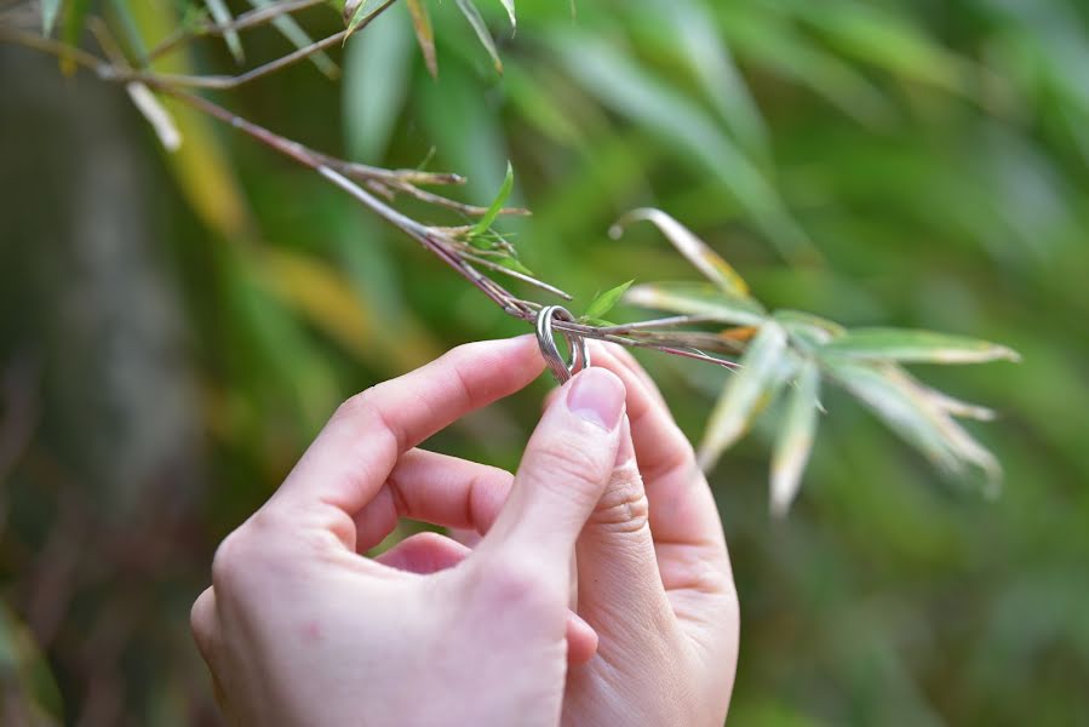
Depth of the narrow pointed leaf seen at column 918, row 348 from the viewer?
466 mm

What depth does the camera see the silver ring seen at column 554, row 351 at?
399 mm

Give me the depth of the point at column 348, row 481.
393 mm

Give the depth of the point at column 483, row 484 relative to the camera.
430 mm

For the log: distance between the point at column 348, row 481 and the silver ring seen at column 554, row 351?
61 mm

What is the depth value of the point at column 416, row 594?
376 mm

